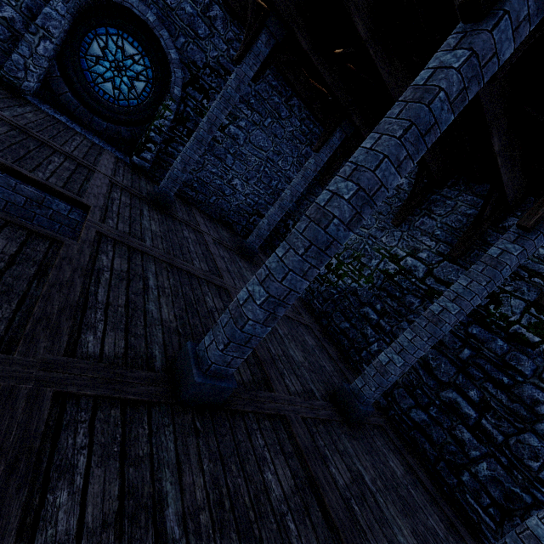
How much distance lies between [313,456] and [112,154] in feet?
32.1

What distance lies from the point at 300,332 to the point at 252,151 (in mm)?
7311

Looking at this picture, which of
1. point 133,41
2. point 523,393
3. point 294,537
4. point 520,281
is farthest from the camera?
point 133,41

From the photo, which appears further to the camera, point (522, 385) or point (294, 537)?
point (522, 385)

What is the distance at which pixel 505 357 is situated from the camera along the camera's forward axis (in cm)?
540

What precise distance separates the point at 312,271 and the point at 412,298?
19.3ft

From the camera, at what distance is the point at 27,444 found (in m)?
1.71

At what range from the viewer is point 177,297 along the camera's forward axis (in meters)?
4.36

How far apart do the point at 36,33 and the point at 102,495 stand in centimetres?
1007

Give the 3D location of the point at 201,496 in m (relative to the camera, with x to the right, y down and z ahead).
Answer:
(-0.56, 1.80, 2.18)

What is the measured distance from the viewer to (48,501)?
160 centimetres

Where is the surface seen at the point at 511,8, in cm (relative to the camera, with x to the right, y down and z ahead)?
(171, -188, 194)

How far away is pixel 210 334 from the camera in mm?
2875

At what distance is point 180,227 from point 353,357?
5917 millimetres

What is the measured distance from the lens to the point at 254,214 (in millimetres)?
11969

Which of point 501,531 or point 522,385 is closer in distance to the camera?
point 501,531

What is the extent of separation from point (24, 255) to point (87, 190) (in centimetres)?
285

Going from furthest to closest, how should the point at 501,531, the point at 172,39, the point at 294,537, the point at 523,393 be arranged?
1. the point at 172,39
2. the point at 523,393
3. the point at 501,531
4. the point at 294,537

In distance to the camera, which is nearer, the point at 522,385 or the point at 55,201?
the point at 55,201

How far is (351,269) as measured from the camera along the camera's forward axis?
9203mm

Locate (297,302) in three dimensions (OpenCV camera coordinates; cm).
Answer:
(85, 102, 921)

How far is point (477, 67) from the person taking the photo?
2.08m

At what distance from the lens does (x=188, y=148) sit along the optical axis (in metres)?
7.13
